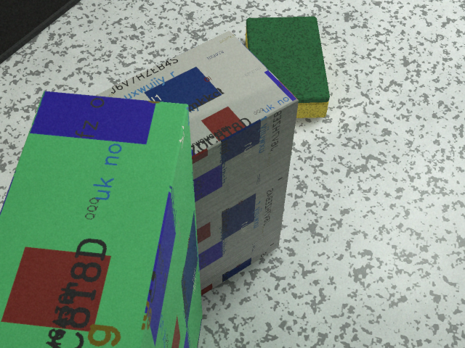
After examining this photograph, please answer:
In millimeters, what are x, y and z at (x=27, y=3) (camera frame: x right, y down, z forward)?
(-188, -156, 623)

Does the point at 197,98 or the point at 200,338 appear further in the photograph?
the point at 200,338

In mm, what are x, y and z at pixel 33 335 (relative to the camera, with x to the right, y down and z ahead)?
(-65, 53, 222)

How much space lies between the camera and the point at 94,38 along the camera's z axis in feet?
2.000

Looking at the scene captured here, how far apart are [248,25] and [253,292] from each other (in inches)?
9.35

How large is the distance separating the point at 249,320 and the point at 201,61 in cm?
18.5

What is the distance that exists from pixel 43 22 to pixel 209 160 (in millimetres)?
332

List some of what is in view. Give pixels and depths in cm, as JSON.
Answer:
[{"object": "sponge", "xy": [293, 59], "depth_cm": 56.1}]

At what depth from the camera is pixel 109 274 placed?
0.234 metres

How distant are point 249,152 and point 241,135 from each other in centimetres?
2.0

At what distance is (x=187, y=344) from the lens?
373 mm

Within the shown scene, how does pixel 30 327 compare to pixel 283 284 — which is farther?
pixel 283 284

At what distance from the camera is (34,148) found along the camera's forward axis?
264mm

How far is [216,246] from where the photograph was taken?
0.426 meters

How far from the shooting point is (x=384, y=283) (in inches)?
18.71

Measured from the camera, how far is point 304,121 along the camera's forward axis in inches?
21.94

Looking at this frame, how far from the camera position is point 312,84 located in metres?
0.546

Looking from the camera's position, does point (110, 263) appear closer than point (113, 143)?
Yes
